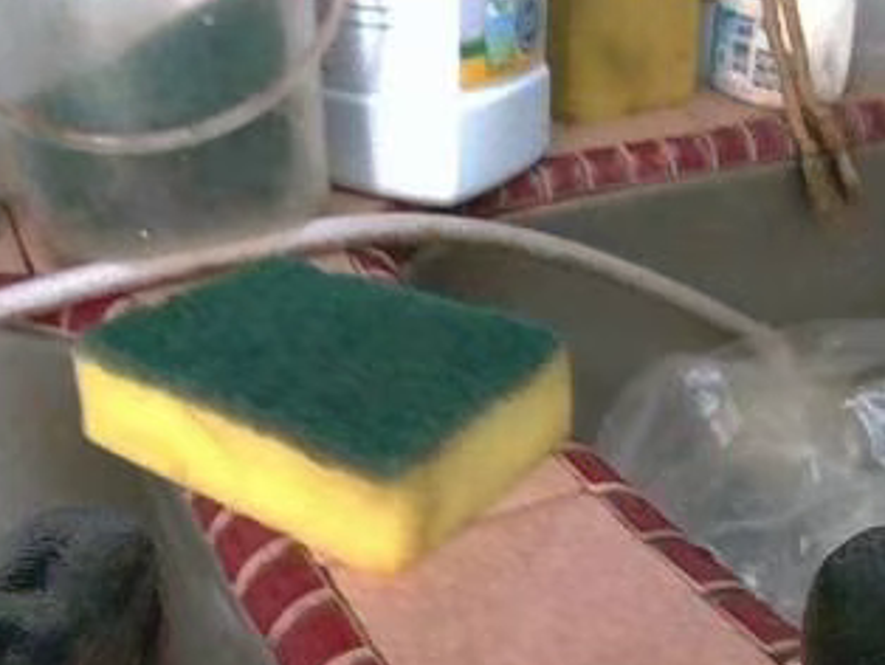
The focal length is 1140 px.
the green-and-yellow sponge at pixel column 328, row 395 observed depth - 0.242 m
